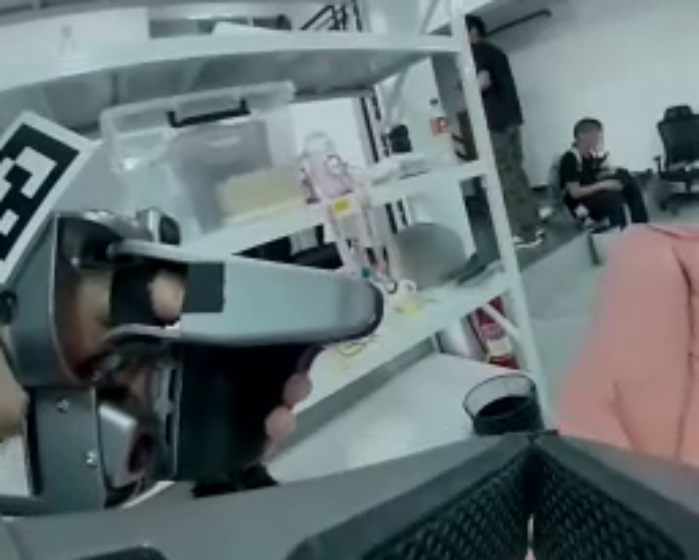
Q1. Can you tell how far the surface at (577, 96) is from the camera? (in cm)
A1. About 394.0 centimetres.

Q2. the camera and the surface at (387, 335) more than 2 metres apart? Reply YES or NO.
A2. NO.

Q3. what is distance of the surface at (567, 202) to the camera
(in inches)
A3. About 114.8 inches.

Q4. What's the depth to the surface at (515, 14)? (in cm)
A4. About 409.6 centimetres.

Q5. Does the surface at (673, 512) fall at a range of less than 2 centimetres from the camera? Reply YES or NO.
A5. NO.

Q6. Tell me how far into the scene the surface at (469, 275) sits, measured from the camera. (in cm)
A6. About 141.2 centimetres.

